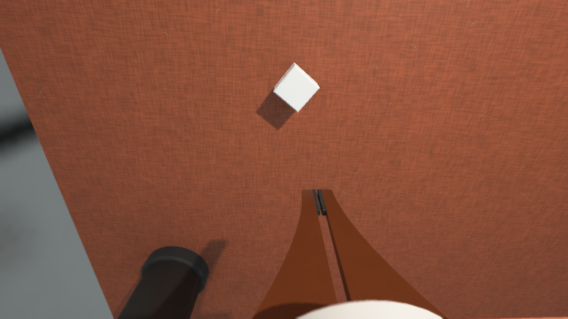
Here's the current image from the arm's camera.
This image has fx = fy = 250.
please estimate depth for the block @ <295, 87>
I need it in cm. About 22.3 centimetres.
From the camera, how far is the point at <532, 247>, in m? About 0.343 metres.
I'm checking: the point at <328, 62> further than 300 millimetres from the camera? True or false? False.
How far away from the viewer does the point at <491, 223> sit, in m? About 0.326 metres.
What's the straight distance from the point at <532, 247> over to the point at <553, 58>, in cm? About 25.5 centimetres.
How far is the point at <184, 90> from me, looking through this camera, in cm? About 25.5 centimetres.
